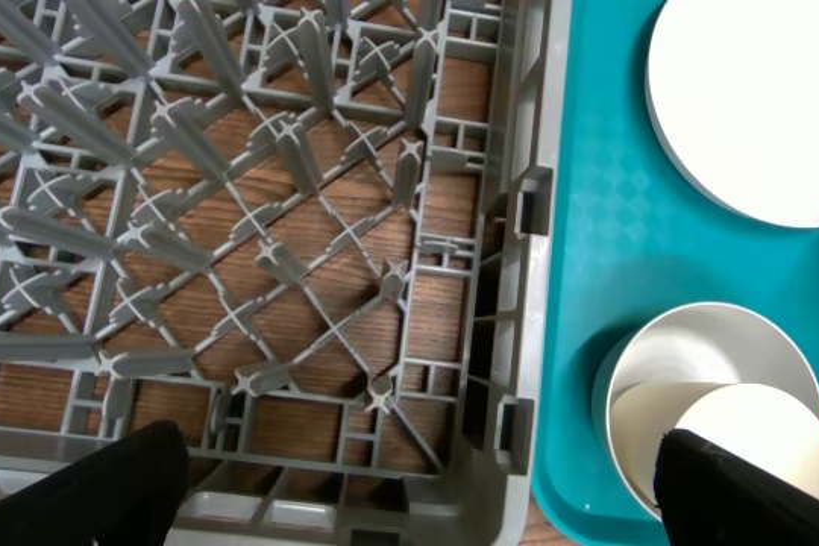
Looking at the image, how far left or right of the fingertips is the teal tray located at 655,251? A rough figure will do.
right 15 centimeters
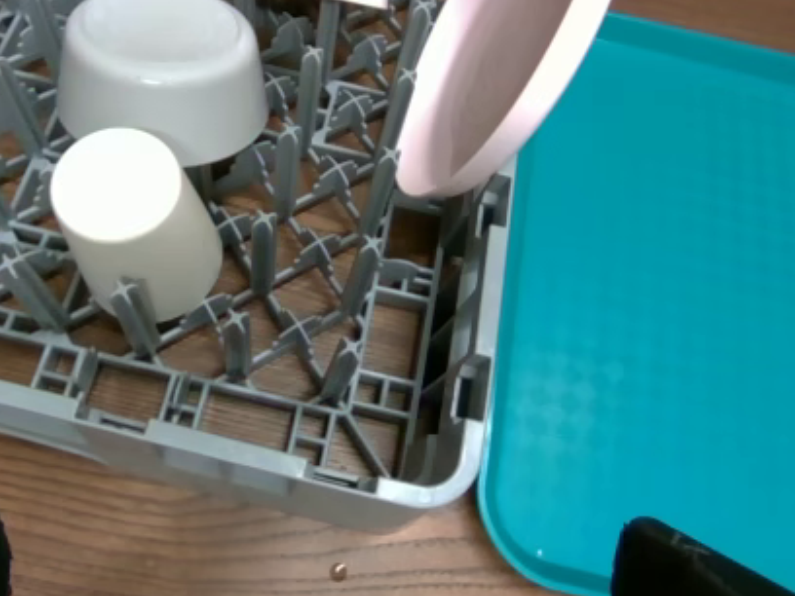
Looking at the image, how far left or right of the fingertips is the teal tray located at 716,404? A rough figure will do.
right 25 centimeters
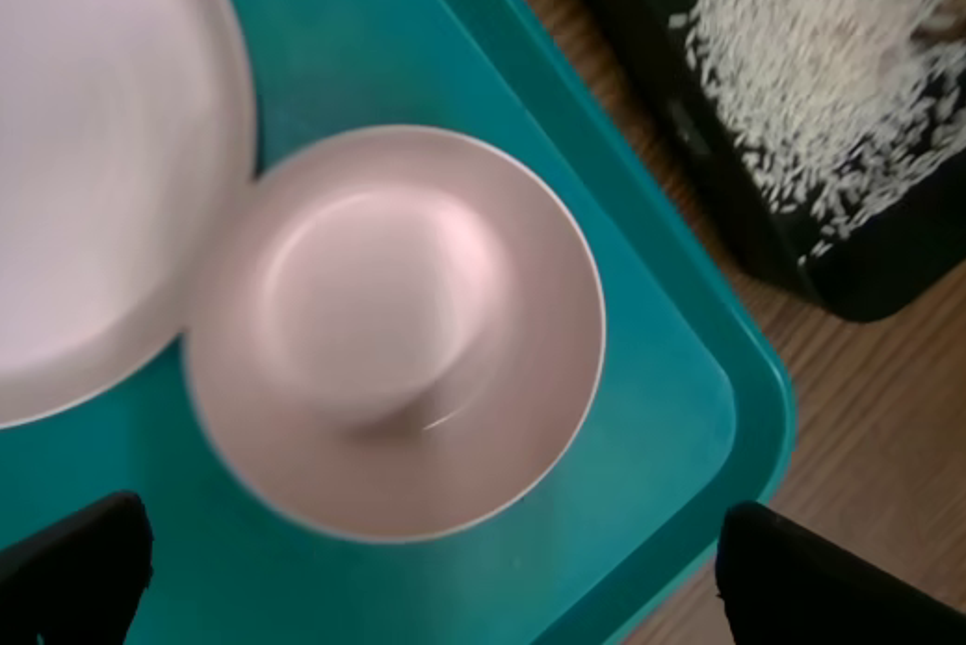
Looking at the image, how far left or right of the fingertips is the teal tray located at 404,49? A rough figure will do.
left 1 centimeter
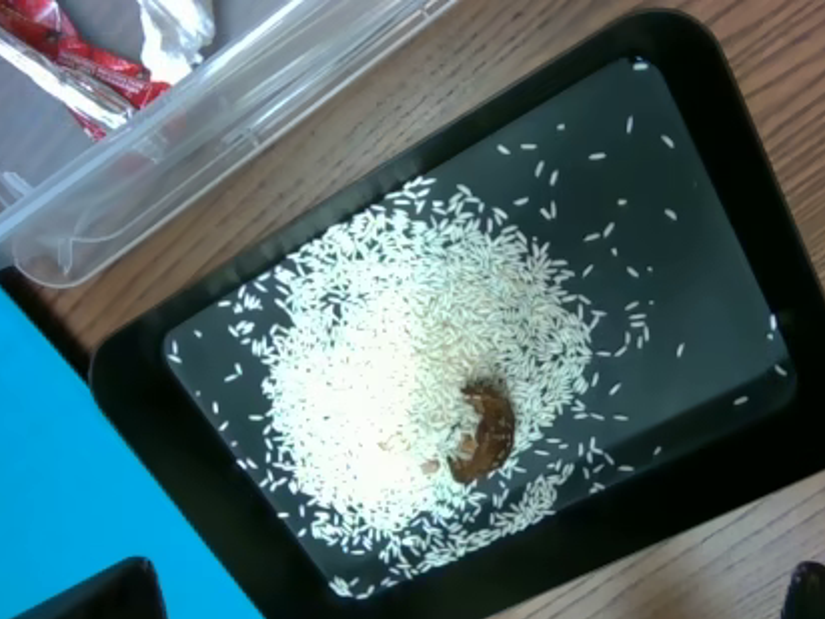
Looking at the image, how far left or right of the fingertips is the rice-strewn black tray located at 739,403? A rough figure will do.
right 12 centimeters
